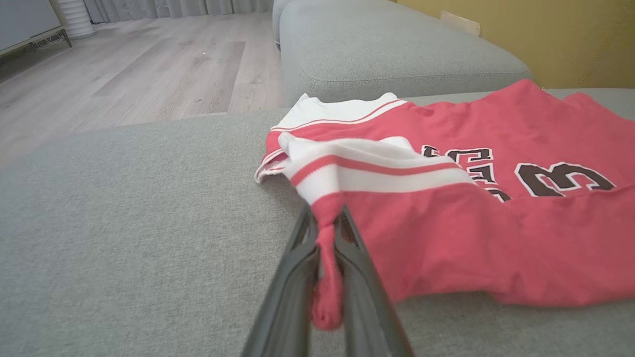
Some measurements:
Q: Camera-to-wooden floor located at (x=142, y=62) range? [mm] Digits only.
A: 1725
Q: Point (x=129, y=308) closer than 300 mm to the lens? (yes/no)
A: Yes.
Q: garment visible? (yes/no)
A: Yes.
